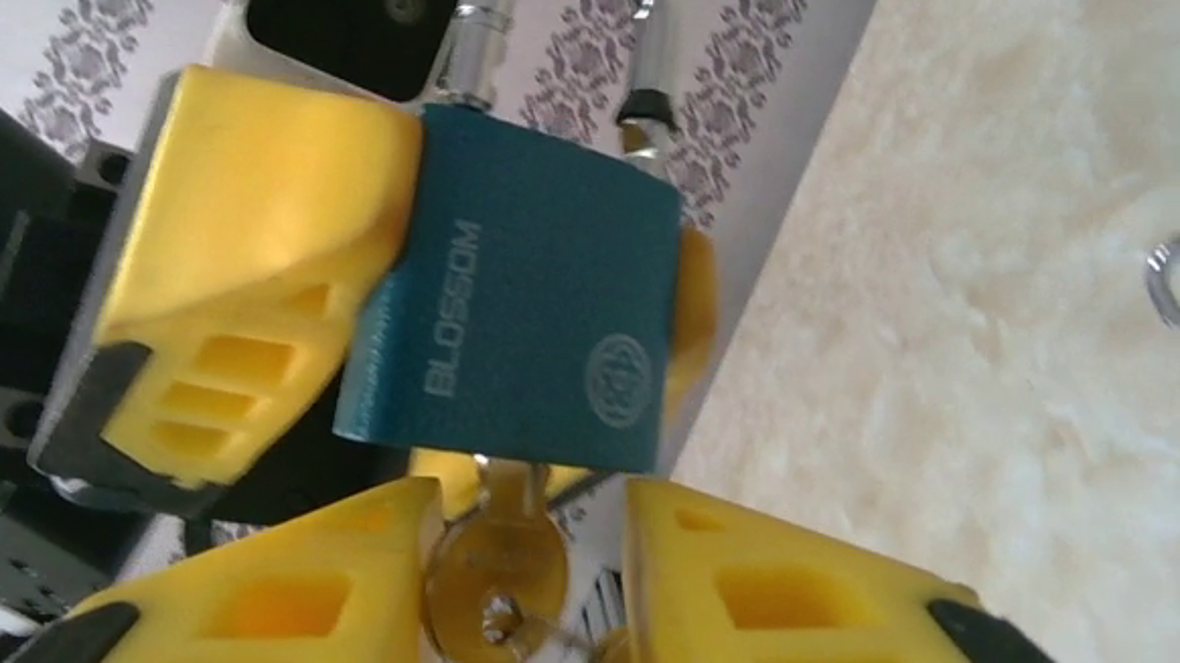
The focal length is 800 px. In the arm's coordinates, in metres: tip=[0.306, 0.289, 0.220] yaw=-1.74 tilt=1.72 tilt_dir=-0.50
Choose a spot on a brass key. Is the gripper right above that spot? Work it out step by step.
Brass key: pixel (485, 584)
Where the gripper would land: (537, 518)
Gap right in the picture ≈ -0.003 m
Gap up in the picture ≈ -0.011 m
Picture right, in the arm's axes = (cos(yaw), sin(yaw)) = (cos(-1.74), sin(-1.74)) = (-0.168, -0.986)
Picture up, in the arm's axes = (-sin(yaw), cos(yaw)) = (0.986, -0.168)
Move = gap right × picture right + gap up × picture up = -0.003 × (-0.168, -0.986) + (-0.011) × (0.986, -0.168) = (-0.010, 0.005) m
Goal = tip + move = (0.306, 0.289) + (-0.010, 0.005) = (0.296, 0.294) m
Length of the move = √((-0.010)² + 0.005²) = 0.011 m
Lined up (within 0.02 m)? 0.011 < 0.02, so yes
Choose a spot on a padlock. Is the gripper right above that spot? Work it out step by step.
Padlock: pixel (522, 301)
Where the gripper would land: (537, 518)
Gap right in the picture ≈ 0.025 m
Gap up in the picture ≈ -0.008 m (measured parallel to the ground, though from here the point appears above the landing spot)
Picture right, in the arm's axes = (cos(yaw), sin(yaw)) = (cos(-1.74), sin(-1.74)) = (-0.168, -0.986)
Picture up, in the arm's axes = (-sin(yaw), cos(yaw)) = (0.986, -0.168)
Move = gap right × picture right + gap up × picture up = 0.025 × (-0.168, -0.986) + (-0.008) × (0.986, -0.168) = (-0.012, -0.023) m
Goal = tip + move = (0.306, 0.289) + (-0.012, -0.023) = (0.294, 0.266) m
Length of the move = √((-0.012)² + (-0.023)²) = 0.026 m
Lined up (within 0.02 m)? 0.026 ≥ 0.02, so no
